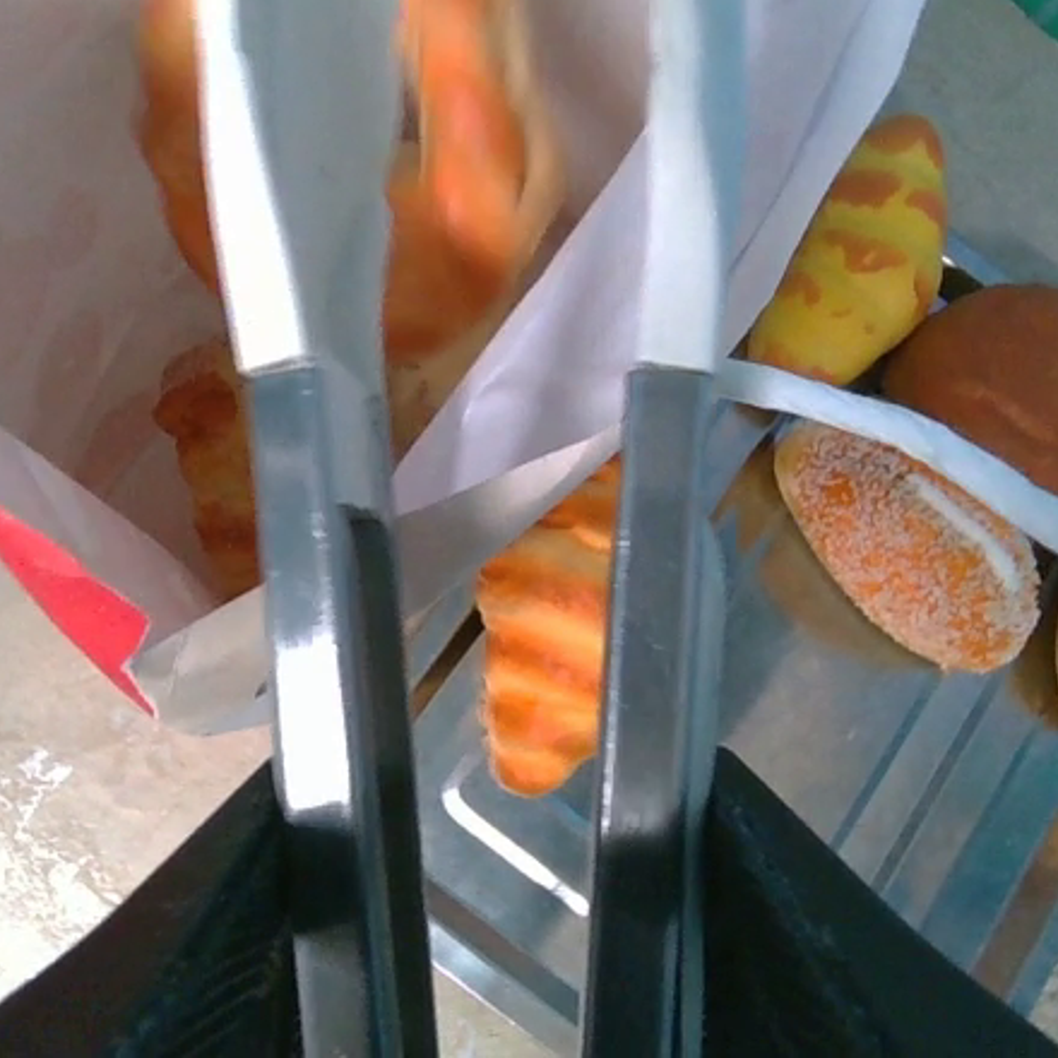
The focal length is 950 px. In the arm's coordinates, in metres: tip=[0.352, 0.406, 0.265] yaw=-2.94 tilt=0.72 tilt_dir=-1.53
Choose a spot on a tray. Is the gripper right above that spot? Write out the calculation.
Tray: at (958, 787)
Where the gripper would land: (405, 719)
Error right in the image ≈ 0.212 m
Error up in the image ≈ -0.027 m
Image right, in the arm's axes = (cos(yaw), sin(yaw)) = (cos(-2.94), sin(-2.94)) = (-0.980, -0.200)
Image up, in the arm's axes = (-sin(yaw), cos(yaw)) = (0.200, -0.980)
Move = error right * image right + error up * image up = 0.212 * (-0.980, -0.200) + (-0.027) * (0.200, -0.980) = (-0.213, -0.016) m
Target = tip + move = (0.352, 0.406) + (-0.213, -0.016) = (0.139, 0.390) m
Distance to move = sqrt((-0.213)^2 + (-0.016)^2) = 0.214 m
Lined up (within 0.02 m)? 0.214 >= 0.02, so no
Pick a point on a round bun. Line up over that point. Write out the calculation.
Round bun: at (1018, 366)
Where the gripper would land: (405, 719)
Error right in the image ≈ 0.220 m
Error up in the image ≈ 0.126 m
Image right, in the arm's axes = (cos(yaw), sin(yaw)) = (cos(-2.94), sin(-2.94)) = (-0.980, -0.200)
Image up, in the arm's axes = (-sin(yaw), cos(yaw)) = (0.200, -0.980)
Move = error right * image right + error up * image up = 0.220 * (-0.980, -0.200) + 0.126 * (0.200, -0.980) = (-0.190, -0.167) m
Target = tip + move = (0.352, 0.406) + (-0.190, -0.167) = (0.162, 0.239) m
Distance to move = sqrt((-0.190)^2 + (-0.167)^2) = 0.253 m
Already lined up (within 0.02 m)? 0.253 >= 0.02, so no
